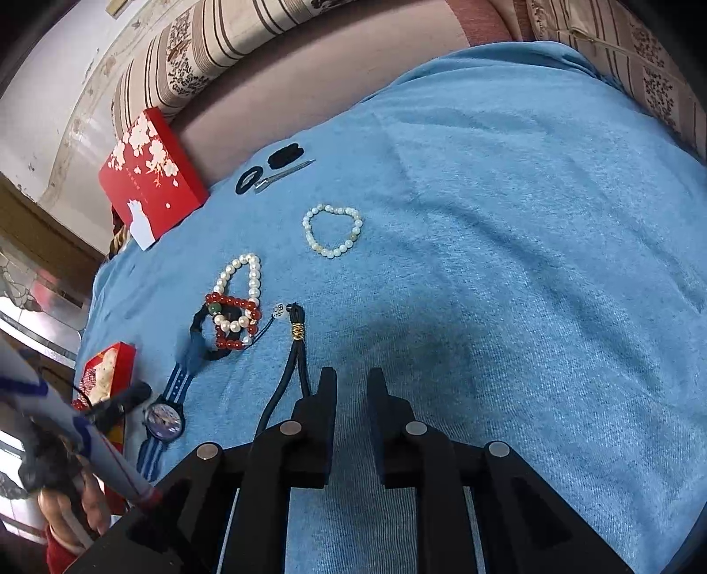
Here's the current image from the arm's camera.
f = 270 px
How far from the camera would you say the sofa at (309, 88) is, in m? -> 0.34 meters.
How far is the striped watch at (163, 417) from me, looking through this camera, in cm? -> 19 centimeters.
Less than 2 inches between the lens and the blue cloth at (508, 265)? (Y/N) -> N.
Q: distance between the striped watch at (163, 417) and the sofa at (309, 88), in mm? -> 499 millimeters.
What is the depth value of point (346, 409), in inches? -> 6 inches.
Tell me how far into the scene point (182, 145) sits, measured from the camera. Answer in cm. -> 41 centimeters.
